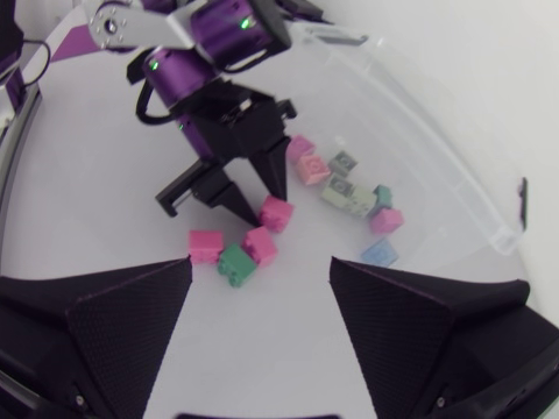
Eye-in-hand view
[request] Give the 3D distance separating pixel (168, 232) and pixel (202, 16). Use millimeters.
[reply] 206 mm
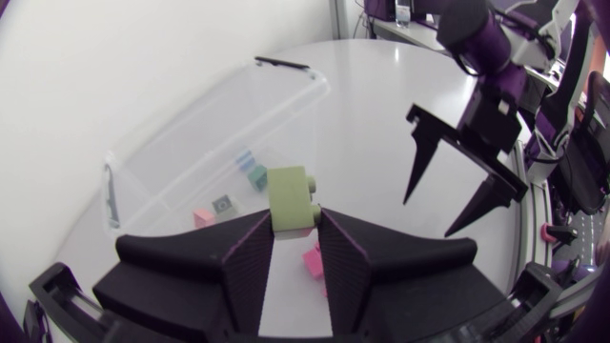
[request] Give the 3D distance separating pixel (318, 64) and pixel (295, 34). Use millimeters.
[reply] 415 mm
